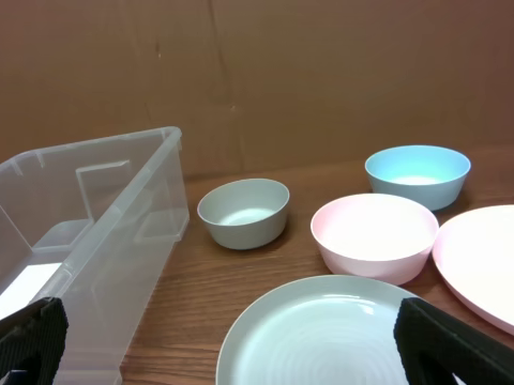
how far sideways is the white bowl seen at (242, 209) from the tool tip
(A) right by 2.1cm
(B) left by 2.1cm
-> A
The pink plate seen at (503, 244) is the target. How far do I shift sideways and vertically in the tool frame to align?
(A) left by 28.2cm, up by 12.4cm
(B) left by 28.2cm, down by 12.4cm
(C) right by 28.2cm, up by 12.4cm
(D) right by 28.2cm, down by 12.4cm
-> D
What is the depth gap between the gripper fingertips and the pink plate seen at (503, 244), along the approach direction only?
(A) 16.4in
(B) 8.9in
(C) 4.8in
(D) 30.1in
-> B
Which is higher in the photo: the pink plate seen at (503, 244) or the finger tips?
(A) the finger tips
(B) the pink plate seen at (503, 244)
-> B
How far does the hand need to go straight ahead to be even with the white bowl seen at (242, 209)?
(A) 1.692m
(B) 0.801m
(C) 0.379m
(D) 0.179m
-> C
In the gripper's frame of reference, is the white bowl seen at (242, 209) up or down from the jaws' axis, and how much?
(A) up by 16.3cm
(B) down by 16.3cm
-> B
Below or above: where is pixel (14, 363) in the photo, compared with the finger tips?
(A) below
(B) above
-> A
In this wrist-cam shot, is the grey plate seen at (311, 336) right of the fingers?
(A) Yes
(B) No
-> A
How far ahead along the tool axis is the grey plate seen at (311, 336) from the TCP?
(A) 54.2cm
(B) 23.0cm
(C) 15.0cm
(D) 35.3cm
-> C
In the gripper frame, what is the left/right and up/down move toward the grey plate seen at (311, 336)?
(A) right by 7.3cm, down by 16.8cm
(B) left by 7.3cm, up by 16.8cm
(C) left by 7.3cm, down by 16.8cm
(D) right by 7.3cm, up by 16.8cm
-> A
